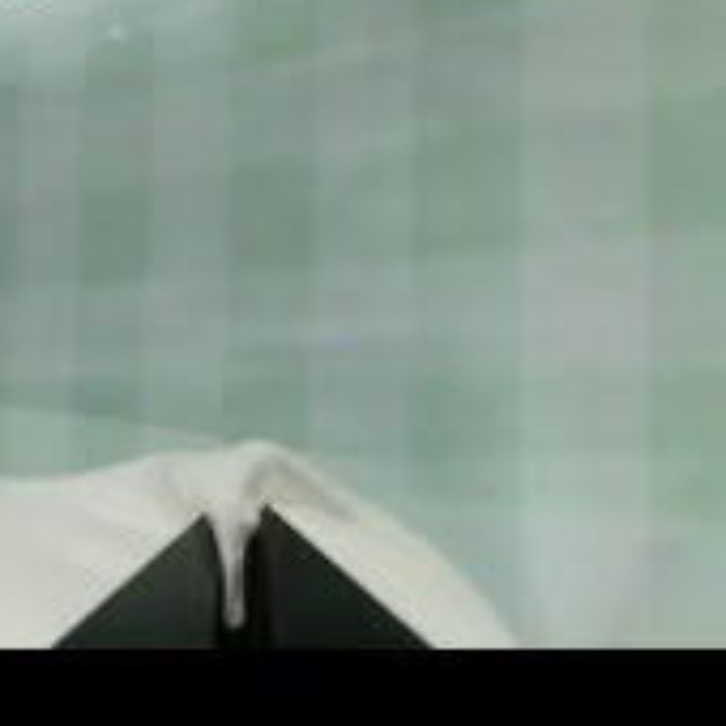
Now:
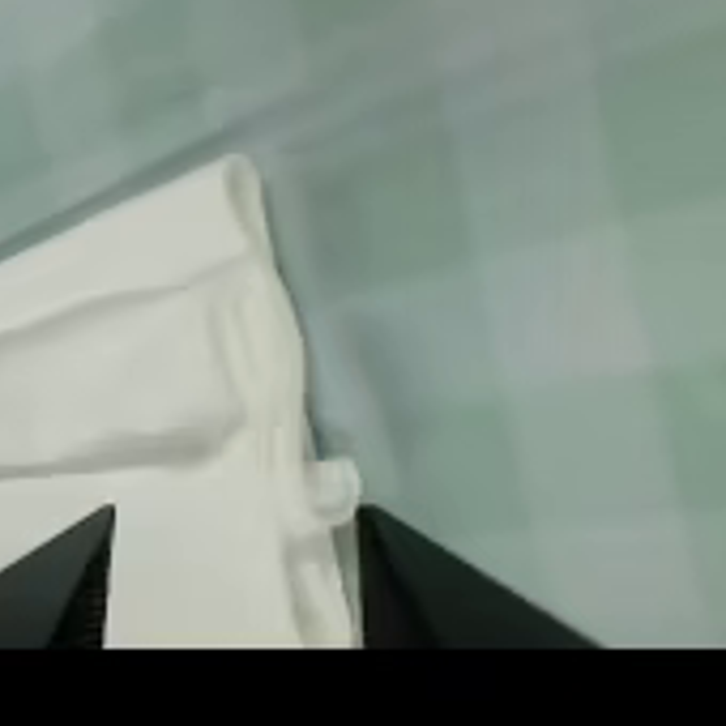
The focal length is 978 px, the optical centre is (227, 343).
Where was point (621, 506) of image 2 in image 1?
out of view
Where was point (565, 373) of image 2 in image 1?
out of view
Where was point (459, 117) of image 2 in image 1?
out of view
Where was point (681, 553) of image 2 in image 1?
out of view
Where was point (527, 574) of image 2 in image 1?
out of view
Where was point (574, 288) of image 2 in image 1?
out of view
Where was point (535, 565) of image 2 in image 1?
out of view
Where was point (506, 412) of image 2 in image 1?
out of view
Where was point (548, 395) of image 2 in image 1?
out of view
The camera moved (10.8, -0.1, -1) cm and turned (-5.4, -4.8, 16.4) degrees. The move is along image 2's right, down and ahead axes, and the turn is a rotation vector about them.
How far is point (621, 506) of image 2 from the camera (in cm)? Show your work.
Same point in image 1: out of view, so can't triangulate
Estimated depth ≈ 26.4 cm
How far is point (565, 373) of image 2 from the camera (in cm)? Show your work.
Same point in image 1: out of view, so can't triangulate
Estimated depth ≈ 26.7 cm
